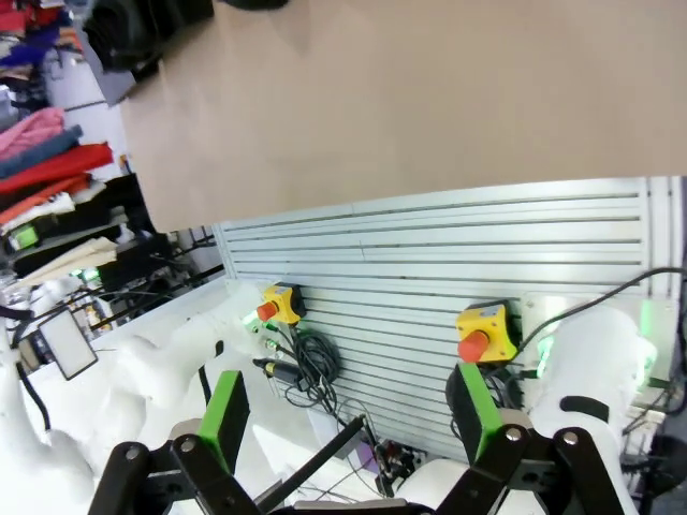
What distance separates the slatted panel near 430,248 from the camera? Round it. The z-distance from the camera to the slatted panel near 430,248 is 25 in.
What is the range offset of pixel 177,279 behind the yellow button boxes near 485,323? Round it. Relative to the camera, pixel 177,279 is deeper than the yellow button boxes near 485,323 by 107 in.
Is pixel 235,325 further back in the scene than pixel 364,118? Yes
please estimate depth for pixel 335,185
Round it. Seen from the camera, pixel 335,185 lies at a depth of 20 in.
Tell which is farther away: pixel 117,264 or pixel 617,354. In this photo, of pixel 117,264 and pixel 617,354, the more distant one is pixel 117,264.
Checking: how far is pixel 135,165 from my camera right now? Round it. The estimated depth of pixel 135,165 from the camera is 37 in.
